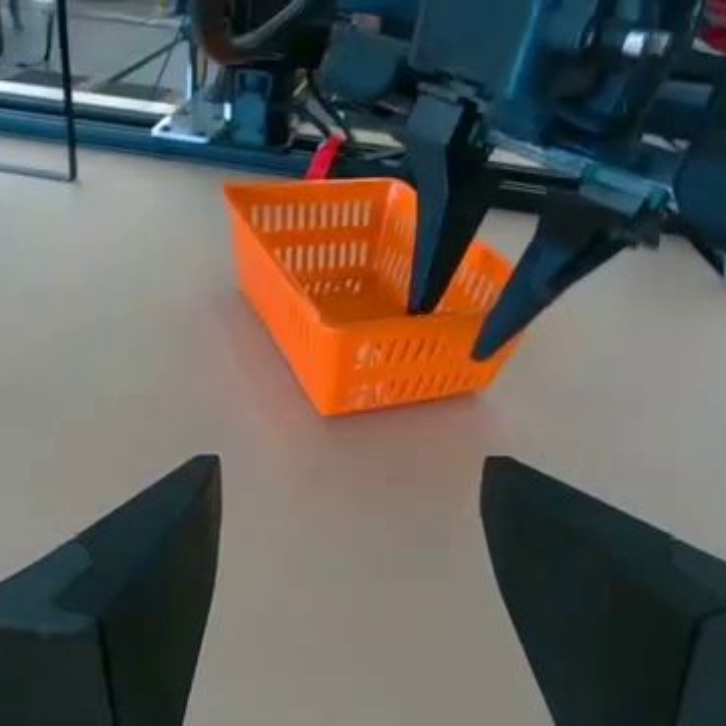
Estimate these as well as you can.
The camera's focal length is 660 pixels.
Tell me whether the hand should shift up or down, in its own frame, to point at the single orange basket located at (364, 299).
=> down
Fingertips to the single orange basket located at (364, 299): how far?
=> 31.9 centimeters
